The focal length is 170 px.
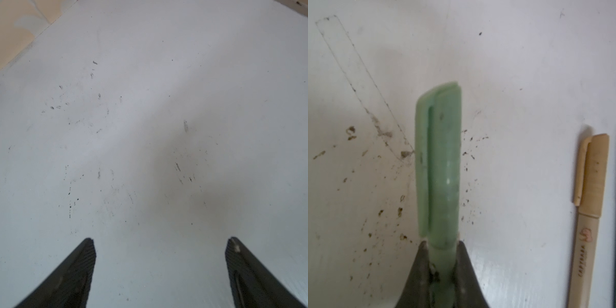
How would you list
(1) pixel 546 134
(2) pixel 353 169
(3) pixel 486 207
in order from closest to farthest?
1. (2) pixel 353 169
2. (3) pixel 486 207
3. (1) pixel 546 134

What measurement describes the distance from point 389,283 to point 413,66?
4.64 inches

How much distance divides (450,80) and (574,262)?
0.483ft

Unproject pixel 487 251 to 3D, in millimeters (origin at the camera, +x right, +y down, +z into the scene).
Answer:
(16, 59, 113)

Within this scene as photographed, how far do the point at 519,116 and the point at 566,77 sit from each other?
0.05 m

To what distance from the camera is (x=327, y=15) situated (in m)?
0.09

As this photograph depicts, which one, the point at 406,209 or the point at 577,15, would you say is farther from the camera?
the point at 577,15

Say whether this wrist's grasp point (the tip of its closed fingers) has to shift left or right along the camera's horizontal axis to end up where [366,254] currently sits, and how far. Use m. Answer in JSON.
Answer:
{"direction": "left", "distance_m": 0.040}

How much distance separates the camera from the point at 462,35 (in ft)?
0.37

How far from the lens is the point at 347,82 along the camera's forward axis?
0.288 feet

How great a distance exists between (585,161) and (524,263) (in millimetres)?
83

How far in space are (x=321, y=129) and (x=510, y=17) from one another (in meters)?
0.14

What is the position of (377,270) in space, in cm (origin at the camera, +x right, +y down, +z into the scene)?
(-4.6, 6.0, 8.9)

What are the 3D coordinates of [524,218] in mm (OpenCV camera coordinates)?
(42, 41, 124)

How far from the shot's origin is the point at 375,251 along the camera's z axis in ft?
0.29

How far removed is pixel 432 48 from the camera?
10.6 centimetres

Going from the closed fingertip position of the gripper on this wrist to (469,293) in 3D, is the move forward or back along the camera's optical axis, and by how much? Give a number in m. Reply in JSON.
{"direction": "back", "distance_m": 0.032}

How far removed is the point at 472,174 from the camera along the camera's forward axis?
0.11 meters

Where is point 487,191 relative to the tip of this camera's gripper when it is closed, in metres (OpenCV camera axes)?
(0.027, -0.027, 0.020)

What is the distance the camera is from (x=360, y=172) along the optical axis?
0.09 metres

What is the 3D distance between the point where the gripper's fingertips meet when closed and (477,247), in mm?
26

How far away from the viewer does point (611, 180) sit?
15.7 centimetres

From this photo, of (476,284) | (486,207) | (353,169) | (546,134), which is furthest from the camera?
(546,134)

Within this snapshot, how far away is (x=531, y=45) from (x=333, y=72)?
134 mm

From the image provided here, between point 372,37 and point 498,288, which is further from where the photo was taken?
point 498,288

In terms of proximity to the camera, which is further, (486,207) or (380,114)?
(486,207)

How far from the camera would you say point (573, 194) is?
0.14m
